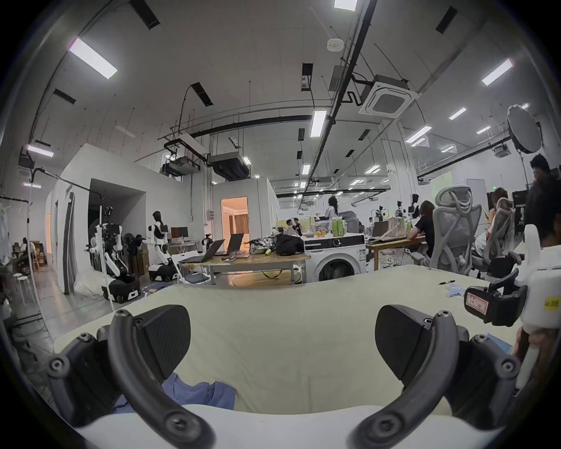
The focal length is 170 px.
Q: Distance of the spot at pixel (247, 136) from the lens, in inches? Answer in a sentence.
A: Seen from the camera, the spot at pixel (247, 136) lies at a depth of 257.6 inches.
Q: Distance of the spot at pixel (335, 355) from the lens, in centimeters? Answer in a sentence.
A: The distance from the camera to the spot at pixel (335, 355) is 37.0 centimeters.
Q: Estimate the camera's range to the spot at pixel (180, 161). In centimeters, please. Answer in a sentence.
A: The spot at pixel (180, 161) appears at a camera distance of 465.5 centimeters.
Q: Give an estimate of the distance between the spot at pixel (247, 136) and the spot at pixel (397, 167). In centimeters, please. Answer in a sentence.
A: distance from the spot at pixel (247, 136) to the spot at pixel (397, 167) is roughly 642.9 centimeters
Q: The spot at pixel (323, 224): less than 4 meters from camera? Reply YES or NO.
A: YES
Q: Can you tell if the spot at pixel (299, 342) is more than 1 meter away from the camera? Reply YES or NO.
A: NO
